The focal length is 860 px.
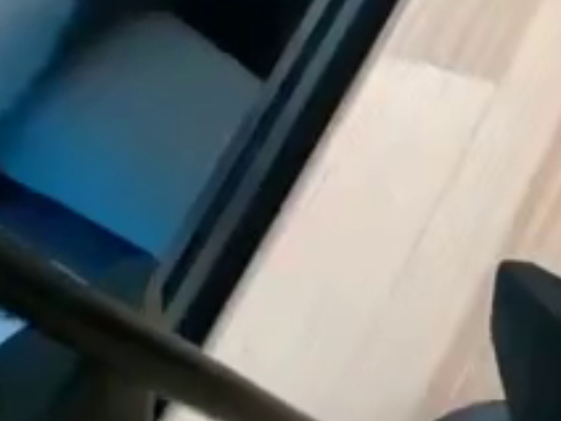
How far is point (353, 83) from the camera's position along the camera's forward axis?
0.960 feet

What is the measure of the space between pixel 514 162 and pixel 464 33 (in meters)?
0.052

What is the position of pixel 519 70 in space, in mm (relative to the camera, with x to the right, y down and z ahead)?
(73, -43, 262)

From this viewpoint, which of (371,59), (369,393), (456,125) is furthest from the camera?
(371,59)

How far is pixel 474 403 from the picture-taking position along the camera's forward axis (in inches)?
8.50

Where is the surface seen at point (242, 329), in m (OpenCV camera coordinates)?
(-0.012, 0.036, 0.266)

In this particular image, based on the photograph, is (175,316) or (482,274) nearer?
(482,274)

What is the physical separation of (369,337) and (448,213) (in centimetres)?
4.3

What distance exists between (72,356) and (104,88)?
1.341ft

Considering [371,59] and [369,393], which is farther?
[371,59]

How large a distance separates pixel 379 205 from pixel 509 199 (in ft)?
0.129

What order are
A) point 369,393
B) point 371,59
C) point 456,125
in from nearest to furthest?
point 369,393, point 456,125, point 371,59

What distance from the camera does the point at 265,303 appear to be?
267 mm

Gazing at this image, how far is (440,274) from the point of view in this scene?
24.5 cm

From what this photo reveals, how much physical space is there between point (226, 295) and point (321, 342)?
4.0 centimetres

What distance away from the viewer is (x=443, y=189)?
0.256 meters

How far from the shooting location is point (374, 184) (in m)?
0.267

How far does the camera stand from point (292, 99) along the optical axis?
0.290 meters

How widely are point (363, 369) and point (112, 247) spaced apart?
279 mm

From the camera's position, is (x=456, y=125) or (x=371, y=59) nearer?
(x=456, y=125)

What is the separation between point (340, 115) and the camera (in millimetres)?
285

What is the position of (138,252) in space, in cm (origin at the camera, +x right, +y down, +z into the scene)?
(-7.9, 2.3, 47.9)

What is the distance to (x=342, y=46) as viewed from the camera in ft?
0.960
